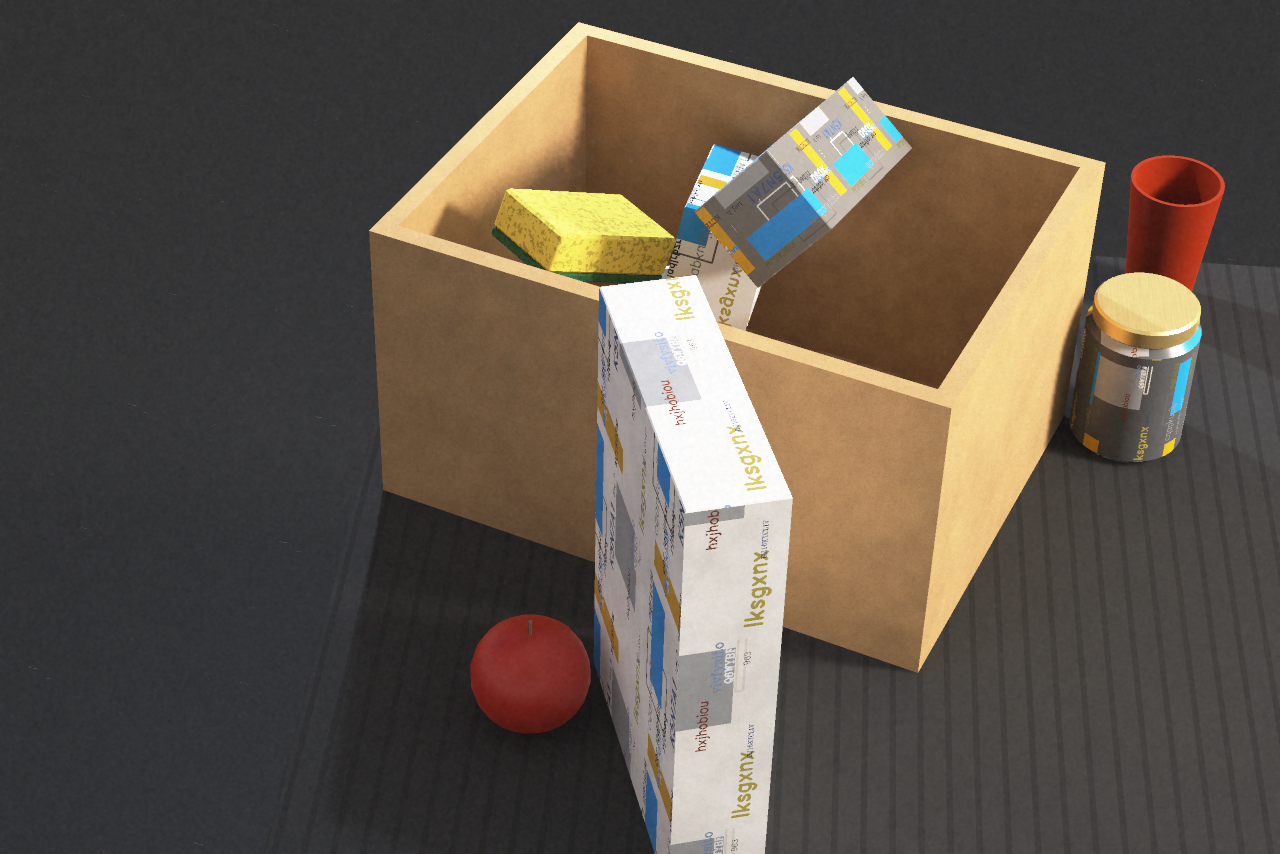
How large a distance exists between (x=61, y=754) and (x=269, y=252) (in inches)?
33.09

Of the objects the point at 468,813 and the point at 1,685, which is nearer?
the point at 468,813

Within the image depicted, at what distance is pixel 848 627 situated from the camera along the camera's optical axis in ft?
5.46

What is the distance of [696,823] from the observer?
1.47 metres

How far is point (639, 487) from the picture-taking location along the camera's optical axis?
1.43 metres

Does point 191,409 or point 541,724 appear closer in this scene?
point 541,724

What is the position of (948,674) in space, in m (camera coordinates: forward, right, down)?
(1.659, 0.200, 0.161)

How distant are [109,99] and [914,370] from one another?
5.767 ft

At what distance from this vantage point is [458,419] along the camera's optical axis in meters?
1.71

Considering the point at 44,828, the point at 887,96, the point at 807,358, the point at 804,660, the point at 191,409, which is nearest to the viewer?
the point at 807,358

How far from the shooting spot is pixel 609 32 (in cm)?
185.2

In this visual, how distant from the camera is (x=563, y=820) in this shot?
1.55m

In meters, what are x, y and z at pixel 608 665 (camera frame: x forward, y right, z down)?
(1.607, -0.020, 0.150)

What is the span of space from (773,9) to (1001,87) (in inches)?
14.04

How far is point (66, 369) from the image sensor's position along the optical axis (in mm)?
2904

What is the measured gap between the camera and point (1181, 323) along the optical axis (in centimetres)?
176.4

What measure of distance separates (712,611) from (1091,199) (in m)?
0.51
